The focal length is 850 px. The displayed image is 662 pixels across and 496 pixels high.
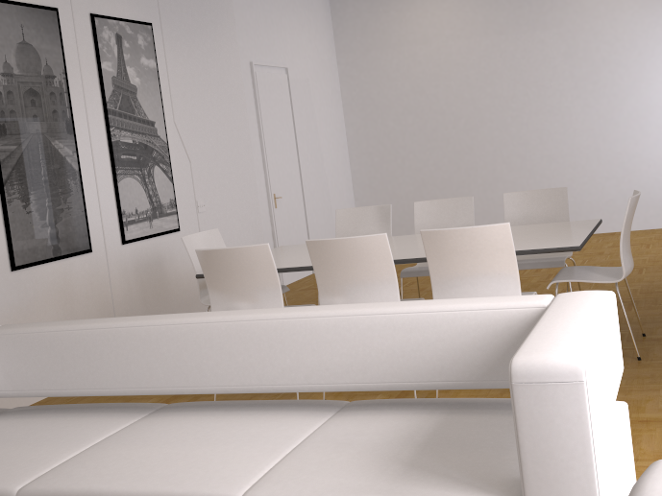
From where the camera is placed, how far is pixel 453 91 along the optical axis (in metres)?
10.7

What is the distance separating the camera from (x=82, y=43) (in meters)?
6.38

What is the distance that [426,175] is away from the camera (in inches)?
434

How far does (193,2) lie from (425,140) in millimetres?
4095

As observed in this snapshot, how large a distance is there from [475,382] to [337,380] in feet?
1.52

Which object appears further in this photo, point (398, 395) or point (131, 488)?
point (398, 395)

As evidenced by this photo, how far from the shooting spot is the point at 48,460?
282 cm

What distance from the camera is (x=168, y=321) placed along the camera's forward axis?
3.13 m

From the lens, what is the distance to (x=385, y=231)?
6.61 m

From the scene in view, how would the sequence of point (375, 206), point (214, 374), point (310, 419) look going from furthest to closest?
1. point (375, 206)
2. point (214, 374)
3. point (310, 419)

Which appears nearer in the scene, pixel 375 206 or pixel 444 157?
pixel 375 206

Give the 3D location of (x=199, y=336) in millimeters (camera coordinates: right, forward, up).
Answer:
(-460, 3057, -308)

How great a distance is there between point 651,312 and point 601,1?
17.4 ft

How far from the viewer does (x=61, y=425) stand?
10.5 feet

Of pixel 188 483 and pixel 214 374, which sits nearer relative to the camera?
pixel 188 483

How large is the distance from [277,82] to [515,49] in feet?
9.99

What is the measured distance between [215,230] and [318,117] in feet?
15.1

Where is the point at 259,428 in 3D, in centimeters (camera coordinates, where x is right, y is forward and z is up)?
(-23, 281, -58)

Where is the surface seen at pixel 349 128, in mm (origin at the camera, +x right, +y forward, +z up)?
(244, 11337, 1608)

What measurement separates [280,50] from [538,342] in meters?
8.13

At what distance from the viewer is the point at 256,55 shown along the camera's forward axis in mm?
9198

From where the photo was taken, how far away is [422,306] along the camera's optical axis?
9.02ft

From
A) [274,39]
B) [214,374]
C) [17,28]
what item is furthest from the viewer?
[274,39]
